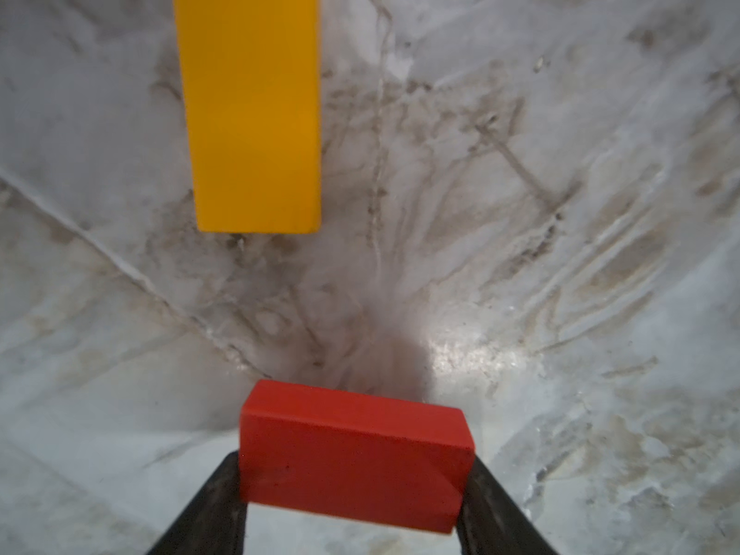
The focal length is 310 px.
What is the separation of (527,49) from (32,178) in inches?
5.55

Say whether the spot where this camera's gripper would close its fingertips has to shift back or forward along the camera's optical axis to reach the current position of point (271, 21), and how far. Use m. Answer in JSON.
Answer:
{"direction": "back", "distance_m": 0.024}

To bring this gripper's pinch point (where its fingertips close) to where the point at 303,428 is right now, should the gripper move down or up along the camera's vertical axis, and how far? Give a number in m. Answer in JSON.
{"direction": "up", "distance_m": 0.018}

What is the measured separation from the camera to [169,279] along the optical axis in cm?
9.3

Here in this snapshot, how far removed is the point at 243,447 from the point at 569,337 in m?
0.108

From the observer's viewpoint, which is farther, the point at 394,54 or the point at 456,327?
the point at 456,327

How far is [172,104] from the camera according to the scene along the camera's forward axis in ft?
0.270

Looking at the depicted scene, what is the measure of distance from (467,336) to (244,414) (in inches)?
2.87

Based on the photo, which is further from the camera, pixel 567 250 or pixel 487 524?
pixel 567 250

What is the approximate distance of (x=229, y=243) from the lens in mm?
92

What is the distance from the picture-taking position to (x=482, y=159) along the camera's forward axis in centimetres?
9.4

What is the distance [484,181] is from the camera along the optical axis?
0.313 ft

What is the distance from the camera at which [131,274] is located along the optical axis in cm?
9.2

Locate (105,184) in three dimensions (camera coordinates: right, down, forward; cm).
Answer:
(-7.6, -2.5, 8.5)

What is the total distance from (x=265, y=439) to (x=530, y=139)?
0.351ft

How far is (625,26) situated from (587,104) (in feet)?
0.060

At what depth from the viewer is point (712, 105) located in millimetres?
97

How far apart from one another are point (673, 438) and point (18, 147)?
23.6 centimetres

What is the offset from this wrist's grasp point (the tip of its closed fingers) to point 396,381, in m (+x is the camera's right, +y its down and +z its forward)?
(0.015, -0.020, 0.015)

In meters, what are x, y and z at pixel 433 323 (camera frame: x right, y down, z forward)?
(0.021, 0.015, 0.105)

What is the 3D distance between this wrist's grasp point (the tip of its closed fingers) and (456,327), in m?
0.053

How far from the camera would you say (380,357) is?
10.6 centimetres

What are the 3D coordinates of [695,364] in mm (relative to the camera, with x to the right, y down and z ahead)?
(115, 29, 118)

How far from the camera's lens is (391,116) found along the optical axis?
0.292 feet
